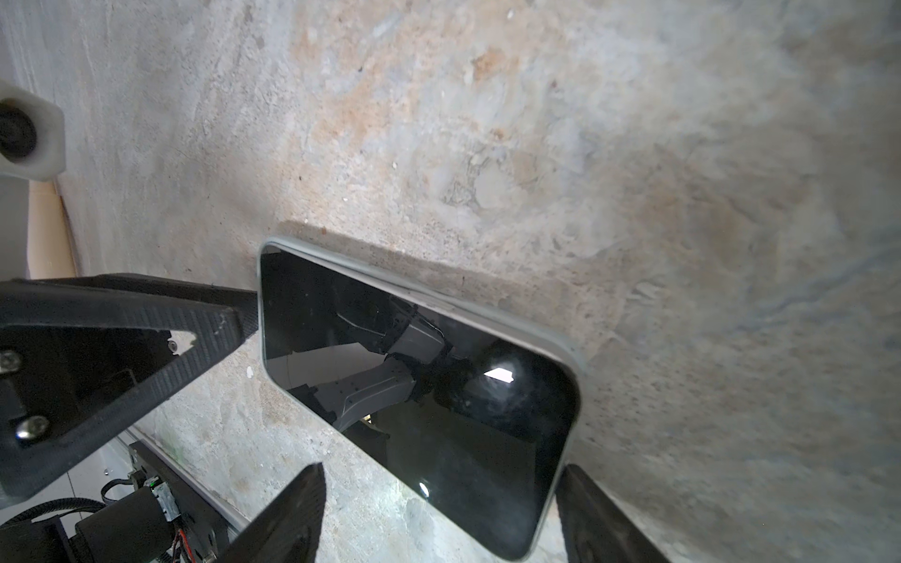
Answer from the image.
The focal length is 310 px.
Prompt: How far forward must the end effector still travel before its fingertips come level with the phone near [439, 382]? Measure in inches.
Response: 0.8 in

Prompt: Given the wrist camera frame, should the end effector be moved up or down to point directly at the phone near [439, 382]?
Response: up

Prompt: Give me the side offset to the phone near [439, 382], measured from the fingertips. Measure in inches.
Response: right 0.1 in

